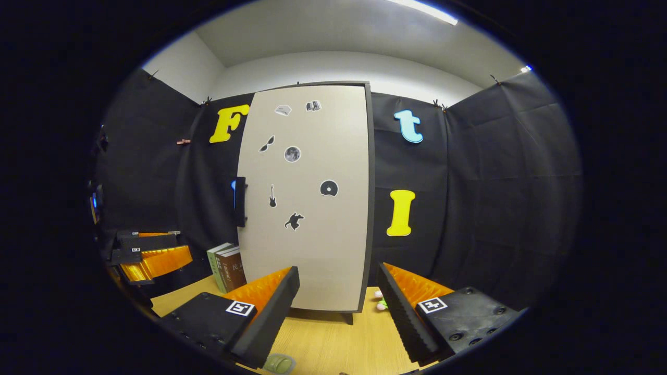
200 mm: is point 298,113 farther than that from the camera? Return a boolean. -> true
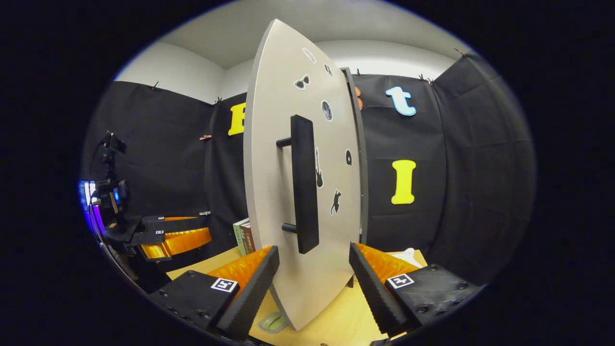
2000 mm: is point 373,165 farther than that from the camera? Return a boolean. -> false
